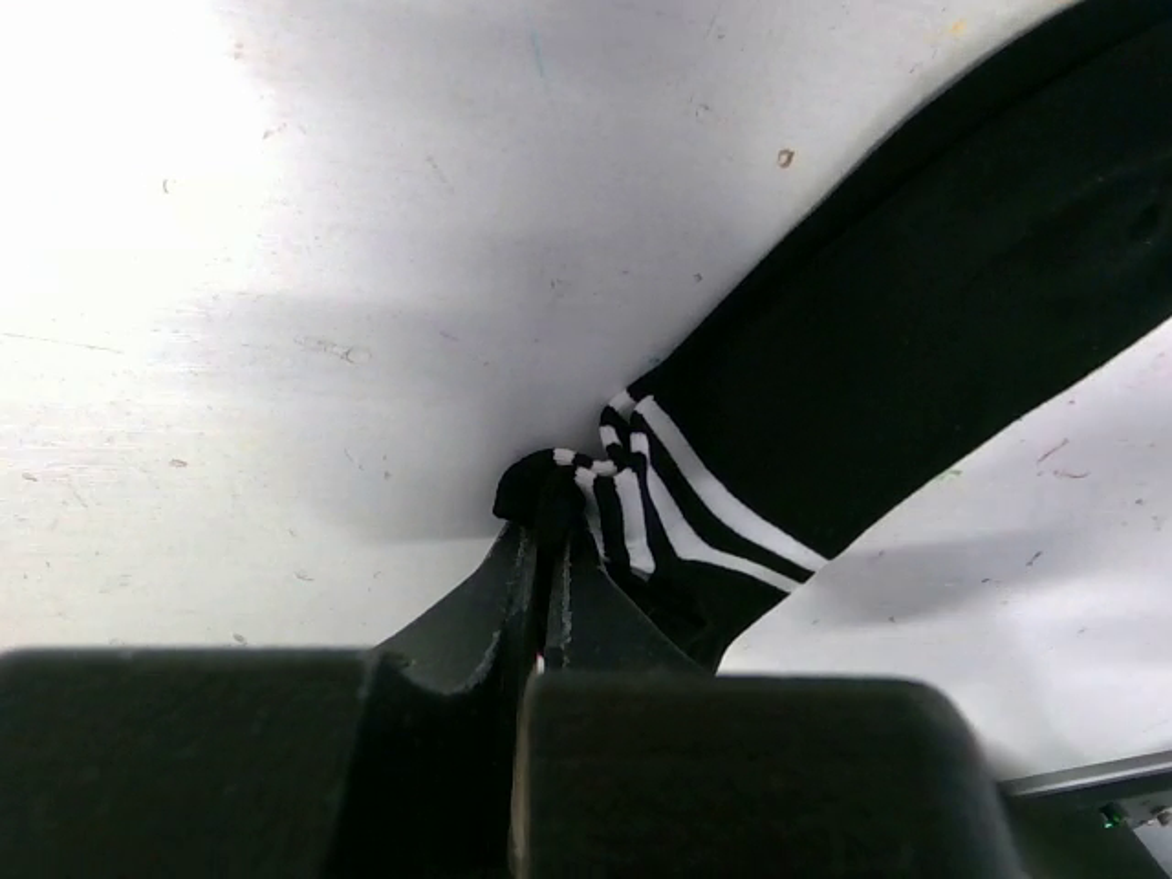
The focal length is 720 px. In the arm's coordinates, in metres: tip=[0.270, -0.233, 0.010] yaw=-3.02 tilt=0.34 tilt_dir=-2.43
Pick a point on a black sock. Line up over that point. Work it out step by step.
Black sock: pixel (916, 330)
Spot straight below the gripper: (550, 515)
Gap right in the image ≈ 0.074 m
Gap up in the image ≈ 0.036 m
Image right, in the arm's axes = (cos(yaw), sin(yaw)) = (cos(-3.02), sin(-3.02)) = (-0.993, -0.121)
Image up, in the arm's axes = (-sin(yaw), cos(yaw)) = (0.121, -0.993)
Move = gap right × image right + gap up × image up = 0.074 × (-0.993, -0.121) + 0.036 × (0.121, -0.993) = (-0.069, -0.045) m
New position = tip + move = (0.270, -0.233) + (-0.069, -0.045) = (0.201, -0.278) m
Distance to move = √((-0.069)² + (-0.045)²) = 0.082 m
Lined up already (within 0.02 m)? 0.082 ≥ 0.02, so no
